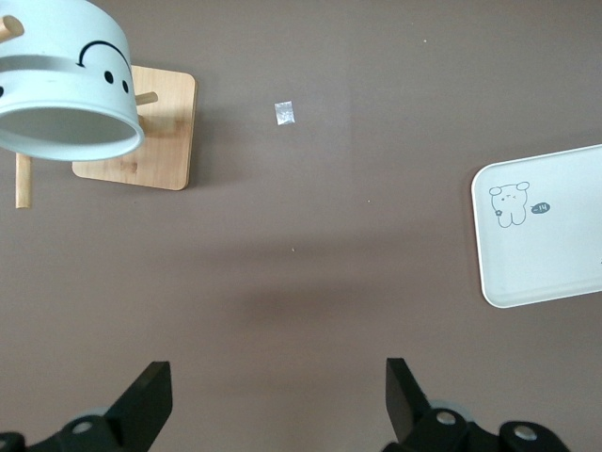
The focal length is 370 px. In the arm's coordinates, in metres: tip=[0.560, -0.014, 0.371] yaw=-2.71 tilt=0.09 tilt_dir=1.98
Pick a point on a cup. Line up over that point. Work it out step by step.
Cup: pixel (67, 85)
Spot straight below the gripper: (297, 227)
Offset right in the picture ≈ -0.135 m
Offset up in the picture ≈ 0.142 m
Picture right, in the arm's axes = (cos(yaw), sin(yaw)) = (cos(-2.71), sin(-2.71)) = (-0.908, -0.418)
Picture up, in the arm's axes = (-sin(yaw), cos(yaw)) = (0.418, -0.908)
Move = offset right * picture right + offset up * picture up = -0.135 * (-0.908, -0.418) + 0.142 * (0.418, -0.908) = (0.182, -0.073) m
New position = tip + move = (0.560, -0.014) + (0.182, -0.073) = (0.742, -0.087) m
Distance to move = sqrt(0.182^2 + (-0.073)^2) = 0.196 m
Lined up before moving (within 0.02 m)? 0.196 >= 0.02, so no
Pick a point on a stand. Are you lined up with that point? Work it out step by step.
Stand: pixel (171, 141)
Spot straight below the gripper: (297, 227)
Offset right in the picture ≈ -0.171 m
Offset up in the picture ≈ 0.126 m
Picture right, in the arm's axes = (cos(yaw), sin(yaw)) = (cos(-2.71), sin(-2.71)) = (-0.908, -0.418)
Picture up, in the arm's axes = (-sin(yaw), cos(yaw)) = (0.418, -0.908)
Move = offset right * picture right + offset up * picture up = -0.171 * (-0.908, -0.418) + 0.126 * (0.418, -0.908) = (0.208, -0.043) m
New position = tip + move = (0.560, -0.014) + (0.208, -0.043) = (0.768, -0.057) m
Distance to move = sqrt(0.208^2 + (-0.043)^2) = 0.212 m
Lined up (within 0.02 m)? 0.212 >= 0.02, so no
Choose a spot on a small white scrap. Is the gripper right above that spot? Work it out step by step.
Small white scrap: pixel (284, 112)
Spot straight below the gripper: (297, 227)
Offset right in the picture ≈ -0.015 m
Offset up in the picture ≈ 0.164 m
Picture right, in the arm's axes = (cos(yaw), sin(yaw)) = (cos(-2.71), sin(-2.71)) = (-0.908, -0.418)
Picture up, in the arm's axes = (-sin(yaw), cos(yaw)) = (0.418, -0.908)
Move = offset right * picture right + offset up * picture up = -0.015 * (-0.908, -0.418) + 0.164 * (0.418, -0.908) = (0.082, -0.143) m
New position = tip + move = (0.560, -0.014) + (0.082, -0.143) = (0.642, -0.157) m
Distance to move = sqrt(0.082^2 + (-0.143)^2) = 0.165 m
Lined up (within 0.02 m)? 0.165 >= 0.02, so no
